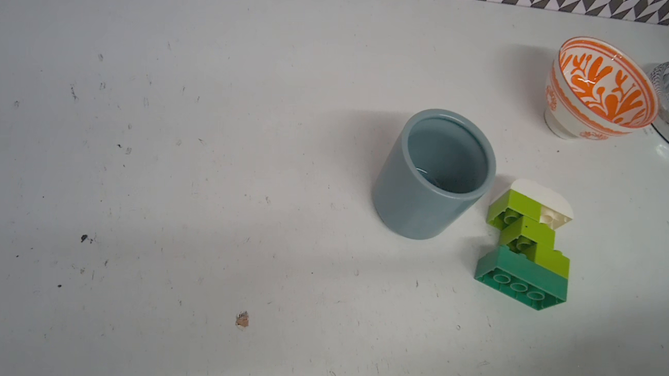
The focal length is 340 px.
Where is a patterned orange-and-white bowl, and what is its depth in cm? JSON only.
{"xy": [602, 101], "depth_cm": 39.5}
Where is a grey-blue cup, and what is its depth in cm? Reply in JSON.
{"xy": [437, 173], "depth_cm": 31.0}
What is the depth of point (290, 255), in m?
0.282
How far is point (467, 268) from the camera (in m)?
0.310
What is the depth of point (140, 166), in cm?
28.6
